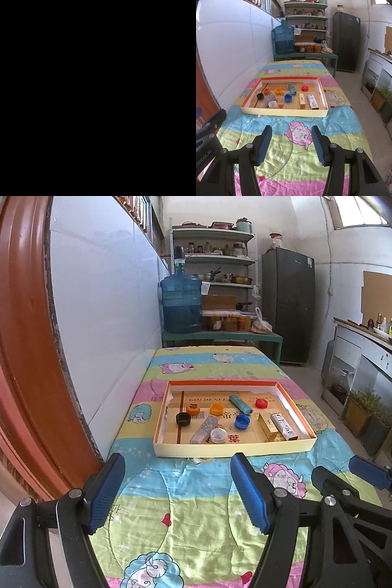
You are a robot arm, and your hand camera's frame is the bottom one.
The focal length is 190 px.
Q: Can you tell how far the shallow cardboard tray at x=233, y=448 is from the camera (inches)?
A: 11.2 in
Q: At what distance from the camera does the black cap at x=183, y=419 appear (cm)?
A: 36.3 cm
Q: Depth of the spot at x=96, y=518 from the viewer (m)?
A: 0.058 m
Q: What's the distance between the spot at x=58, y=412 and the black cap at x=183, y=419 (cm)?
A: 23.3 cm
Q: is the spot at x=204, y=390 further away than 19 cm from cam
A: yes
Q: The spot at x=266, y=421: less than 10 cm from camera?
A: no
